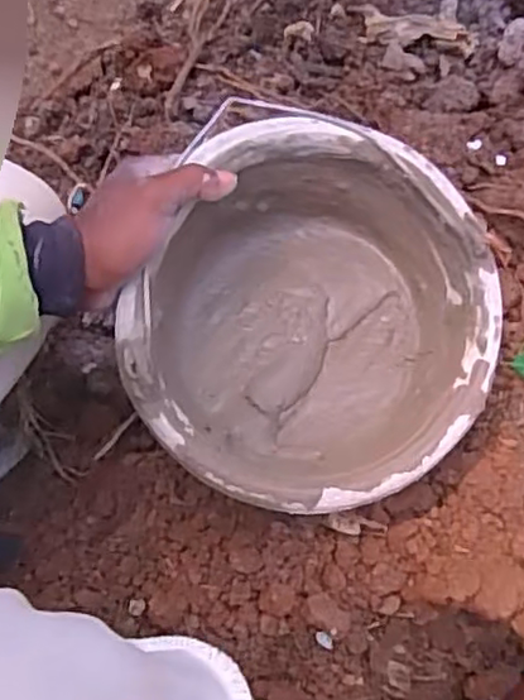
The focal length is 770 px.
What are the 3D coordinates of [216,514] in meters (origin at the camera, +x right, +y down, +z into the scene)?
(-0.035, 0.128, 0.598)

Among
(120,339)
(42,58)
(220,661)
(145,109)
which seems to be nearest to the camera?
(220,661)

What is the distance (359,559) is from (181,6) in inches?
31.64

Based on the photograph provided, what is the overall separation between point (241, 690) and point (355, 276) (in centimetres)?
38.6

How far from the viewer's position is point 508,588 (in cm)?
60.6

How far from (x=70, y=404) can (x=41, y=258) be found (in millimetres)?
258

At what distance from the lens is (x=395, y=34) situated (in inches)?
33.85

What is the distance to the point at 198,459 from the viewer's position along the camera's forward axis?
48.1 cm

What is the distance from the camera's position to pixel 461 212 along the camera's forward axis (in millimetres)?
535

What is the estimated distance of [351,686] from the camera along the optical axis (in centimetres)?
55.7

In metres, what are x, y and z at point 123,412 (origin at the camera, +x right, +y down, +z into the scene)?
(-0.123, 0.055, 0.684)

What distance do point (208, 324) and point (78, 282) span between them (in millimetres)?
142

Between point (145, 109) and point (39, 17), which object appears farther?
point (39, 17)

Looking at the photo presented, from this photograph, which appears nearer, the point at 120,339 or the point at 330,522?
the point at 120,339

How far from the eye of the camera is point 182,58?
85.9cm

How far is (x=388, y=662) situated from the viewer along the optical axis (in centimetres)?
58.1

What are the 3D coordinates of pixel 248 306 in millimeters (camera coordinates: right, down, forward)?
(-10, -33, 585)

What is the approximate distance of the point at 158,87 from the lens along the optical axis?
2.822 ft

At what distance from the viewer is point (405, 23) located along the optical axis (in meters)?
0.86

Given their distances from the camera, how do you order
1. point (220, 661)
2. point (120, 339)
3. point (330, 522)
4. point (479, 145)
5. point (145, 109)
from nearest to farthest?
point (220, 661)
point (120, 339)
point (330, 522)
point (479, 145)
point (145, 109)

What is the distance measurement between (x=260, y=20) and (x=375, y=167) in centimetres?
49.0

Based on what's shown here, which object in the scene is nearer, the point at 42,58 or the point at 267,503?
the point at 267,503

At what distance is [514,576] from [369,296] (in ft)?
0.83
